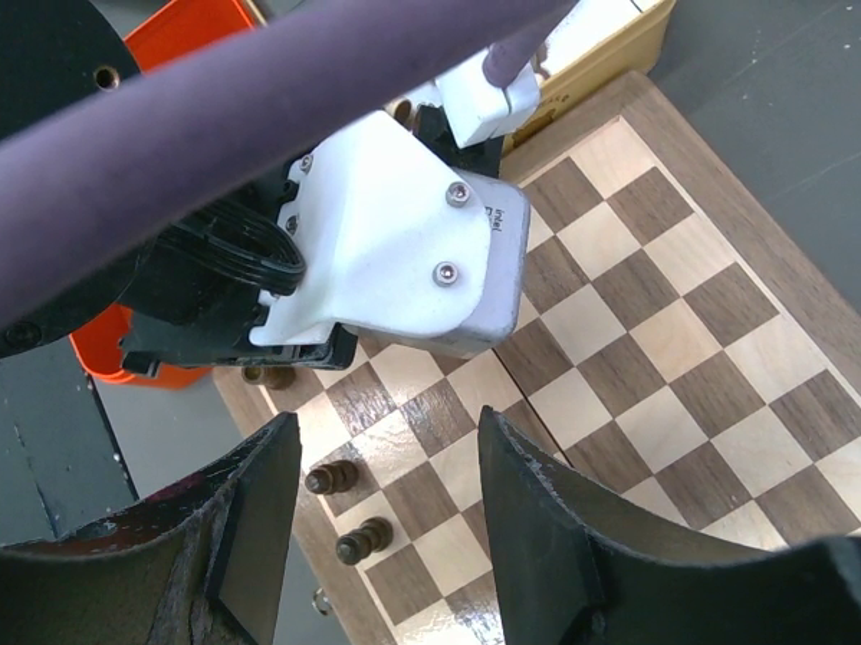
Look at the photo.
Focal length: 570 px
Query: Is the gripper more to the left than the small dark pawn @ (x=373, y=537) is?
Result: No.
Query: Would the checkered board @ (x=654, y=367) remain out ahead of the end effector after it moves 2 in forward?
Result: Yes.
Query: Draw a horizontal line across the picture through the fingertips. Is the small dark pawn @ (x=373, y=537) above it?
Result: No.
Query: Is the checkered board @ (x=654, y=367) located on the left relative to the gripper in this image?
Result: No.
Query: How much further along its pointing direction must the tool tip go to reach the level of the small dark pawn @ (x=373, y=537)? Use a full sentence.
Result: The fingertips would draw level with the small dark pawn @ (x=373, y=537) after a forward move of 2.3 cm.
